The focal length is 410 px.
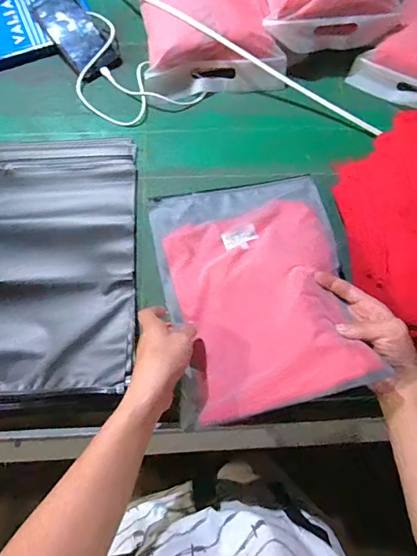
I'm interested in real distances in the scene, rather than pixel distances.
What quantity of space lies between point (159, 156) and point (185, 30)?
0.20m

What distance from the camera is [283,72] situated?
678 mm

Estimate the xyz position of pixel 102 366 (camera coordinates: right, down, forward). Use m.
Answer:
(-0.138, 0.113, 0.538)

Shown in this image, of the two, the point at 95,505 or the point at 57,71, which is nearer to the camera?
the point at 95,505

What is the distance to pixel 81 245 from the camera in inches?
23.85

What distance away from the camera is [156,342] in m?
0.47

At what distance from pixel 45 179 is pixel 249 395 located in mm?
435

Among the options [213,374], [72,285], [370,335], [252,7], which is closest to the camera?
[370,335]

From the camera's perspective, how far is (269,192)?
2.085 ft

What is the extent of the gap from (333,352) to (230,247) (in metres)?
0.20

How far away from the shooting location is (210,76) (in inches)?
26.49

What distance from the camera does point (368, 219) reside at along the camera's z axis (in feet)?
1.94

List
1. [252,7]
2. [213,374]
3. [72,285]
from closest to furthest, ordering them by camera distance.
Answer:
[213,374], [72,285], [252,7]

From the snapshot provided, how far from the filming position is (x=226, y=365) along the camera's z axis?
1.716 ft

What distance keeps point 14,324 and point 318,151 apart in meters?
0.54

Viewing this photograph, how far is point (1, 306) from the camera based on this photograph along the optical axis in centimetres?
56.7

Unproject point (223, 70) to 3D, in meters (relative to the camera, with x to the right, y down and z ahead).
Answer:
(0.025, -0.354, 0.673)

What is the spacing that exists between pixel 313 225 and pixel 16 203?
17.51 inches

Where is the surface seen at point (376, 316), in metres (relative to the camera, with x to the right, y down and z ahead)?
(0.195, 0.043, 0.500)

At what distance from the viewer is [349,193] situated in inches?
24.29

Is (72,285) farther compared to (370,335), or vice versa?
(72,285)

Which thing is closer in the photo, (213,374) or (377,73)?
(213,374)

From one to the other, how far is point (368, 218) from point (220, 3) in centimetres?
41.0
